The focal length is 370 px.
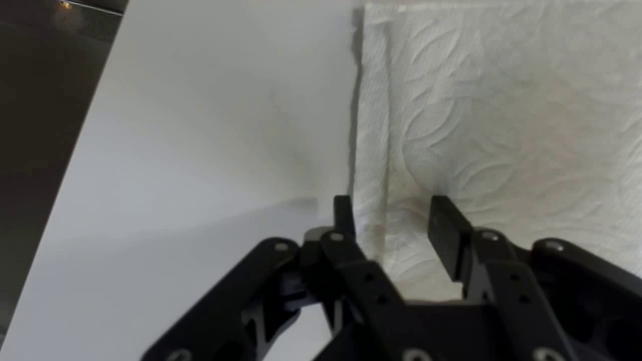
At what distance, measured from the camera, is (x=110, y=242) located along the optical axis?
191 mm

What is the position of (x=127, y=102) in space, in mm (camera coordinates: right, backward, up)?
(-88, -165, 36)

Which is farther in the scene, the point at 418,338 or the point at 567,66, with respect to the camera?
the point at 567,66

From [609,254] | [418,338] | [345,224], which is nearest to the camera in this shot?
[418,338]

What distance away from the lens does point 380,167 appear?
17.0 centimetres

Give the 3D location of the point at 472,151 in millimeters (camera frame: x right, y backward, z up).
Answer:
(67, -165, 14)

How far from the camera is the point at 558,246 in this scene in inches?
4.65

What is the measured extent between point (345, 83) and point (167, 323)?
6.45 inches

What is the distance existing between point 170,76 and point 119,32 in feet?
0.087

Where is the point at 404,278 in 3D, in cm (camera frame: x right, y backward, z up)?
(4.2, -19.0, -5.0)

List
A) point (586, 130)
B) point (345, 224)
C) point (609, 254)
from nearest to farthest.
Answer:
1. point (345, 224)
2. point (586, 130)
3. point (609, 254)

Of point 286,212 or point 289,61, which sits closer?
point 289,61

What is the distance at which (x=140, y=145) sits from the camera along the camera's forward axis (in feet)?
0.563

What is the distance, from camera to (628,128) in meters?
0.159

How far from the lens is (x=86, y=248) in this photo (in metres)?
0.194

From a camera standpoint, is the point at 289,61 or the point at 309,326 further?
the point at 309,326

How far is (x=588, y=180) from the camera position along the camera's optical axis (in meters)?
0.168

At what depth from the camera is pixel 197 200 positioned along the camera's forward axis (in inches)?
7.10

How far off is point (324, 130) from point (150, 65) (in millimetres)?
80

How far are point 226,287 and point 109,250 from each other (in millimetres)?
128

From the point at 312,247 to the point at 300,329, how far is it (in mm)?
96

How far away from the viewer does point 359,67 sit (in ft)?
0.510

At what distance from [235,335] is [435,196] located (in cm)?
11.4
